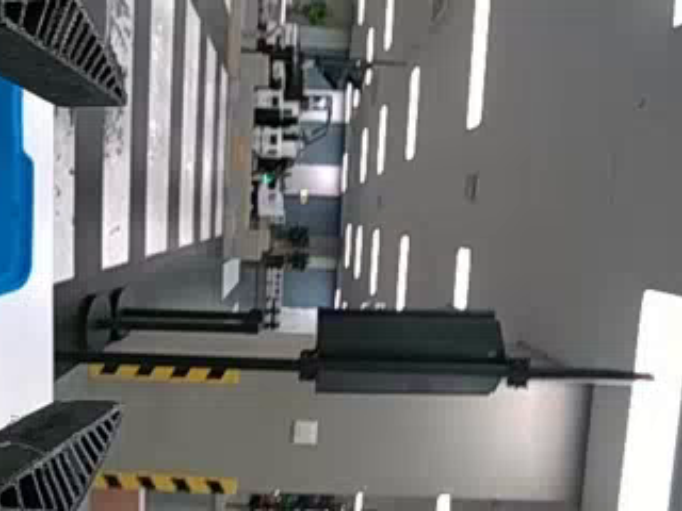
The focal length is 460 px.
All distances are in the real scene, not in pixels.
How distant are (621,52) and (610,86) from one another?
0.168 metres

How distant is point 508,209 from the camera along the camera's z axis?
144.82 inches

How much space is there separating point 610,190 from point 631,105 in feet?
1.410

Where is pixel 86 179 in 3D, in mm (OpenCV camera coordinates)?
(-1280, -382, 2207)

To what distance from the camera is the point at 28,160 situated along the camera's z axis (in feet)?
1.272

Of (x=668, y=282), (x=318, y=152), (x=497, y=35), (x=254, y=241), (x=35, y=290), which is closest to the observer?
(x=35, y=290)

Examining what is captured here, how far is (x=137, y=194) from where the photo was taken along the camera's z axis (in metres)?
2.946

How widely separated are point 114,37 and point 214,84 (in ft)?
9.910

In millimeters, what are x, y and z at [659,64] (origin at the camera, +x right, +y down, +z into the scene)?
(1466, -885, 2244)

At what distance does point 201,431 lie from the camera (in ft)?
7.751

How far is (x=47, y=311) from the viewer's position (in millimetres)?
571

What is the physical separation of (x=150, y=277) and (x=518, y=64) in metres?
3.198

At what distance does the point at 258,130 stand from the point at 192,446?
308.73 inches

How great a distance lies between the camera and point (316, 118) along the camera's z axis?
12599mm

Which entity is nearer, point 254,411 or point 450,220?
point 254,411

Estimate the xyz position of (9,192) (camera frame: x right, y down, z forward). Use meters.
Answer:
(-0.289, -0.055, 0.376)

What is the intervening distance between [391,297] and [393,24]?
4.772 m

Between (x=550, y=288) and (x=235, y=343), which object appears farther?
(x=550, y=288)

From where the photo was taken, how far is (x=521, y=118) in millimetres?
3538

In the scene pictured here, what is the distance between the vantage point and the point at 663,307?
7.048ft

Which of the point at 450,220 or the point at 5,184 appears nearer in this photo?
the point at 5,184

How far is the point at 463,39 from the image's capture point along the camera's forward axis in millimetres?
4770

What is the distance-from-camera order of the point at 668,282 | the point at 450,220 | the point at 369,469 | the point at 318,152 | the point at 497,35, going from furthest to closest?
the point at 318,152 → the point at 450,220 → the point at 497,35 → the point at 369,469 → the point at 668,282
